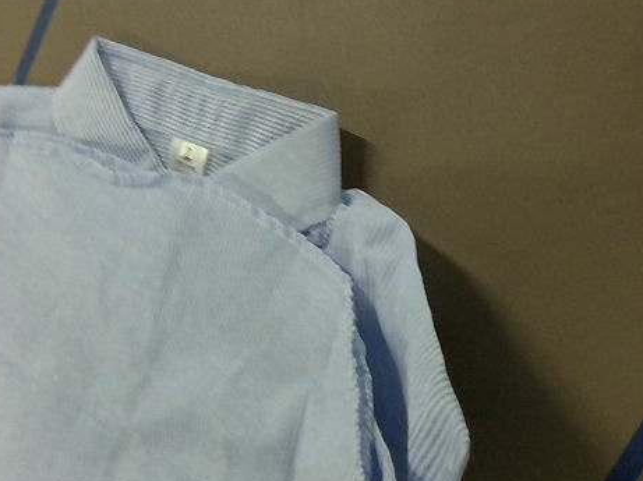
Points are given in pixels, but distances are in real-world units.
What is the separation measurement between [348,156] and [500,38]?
8.9cm

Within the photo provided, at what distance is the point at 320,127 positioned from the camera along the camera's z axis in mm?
309

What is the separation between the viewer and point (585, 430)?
0.871 feet

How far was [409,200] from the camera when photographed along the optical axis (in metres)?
0.30

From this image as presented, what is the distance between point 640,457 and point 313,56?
9.35 inches

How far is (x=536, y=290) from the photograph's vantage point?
27.6 centimetres

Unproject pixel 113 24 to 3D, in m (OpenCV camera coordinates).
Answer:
(-0.117, -0.122, 0.375)

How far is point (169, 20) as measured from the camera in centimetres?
36.0

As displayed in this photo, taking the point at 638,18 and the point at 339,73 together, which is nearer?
the point at 638,18

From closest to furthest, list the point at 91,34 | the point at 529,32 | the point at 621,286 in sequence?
the point at 621,286
the point at 529,32
the point at 91,34

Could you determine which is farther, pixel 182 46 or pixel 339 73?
pixel 182 46

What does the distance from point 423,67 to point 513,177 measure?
0.224 ft

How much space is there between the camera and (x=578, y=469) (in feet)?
0.87

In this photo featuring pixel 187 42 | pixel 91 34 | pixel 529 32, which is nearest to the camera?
pixel 529 32

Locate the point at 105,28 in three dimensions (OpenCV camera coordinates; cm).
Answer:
(-12.2, -12.0, 37.7)

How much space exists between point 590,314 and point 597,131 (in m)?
0.08

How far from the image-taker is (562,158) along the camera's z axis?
274mm

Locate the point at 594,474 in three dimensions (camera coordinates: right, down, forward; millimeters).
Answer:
(115, 99, 264)

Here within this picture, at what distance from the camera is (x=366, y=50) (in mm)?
314

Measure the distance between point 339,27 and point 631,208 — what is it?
0.16m

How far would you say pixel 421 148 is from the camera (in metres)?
0.30

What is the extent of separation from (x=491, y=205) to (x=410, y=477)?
13.9cm
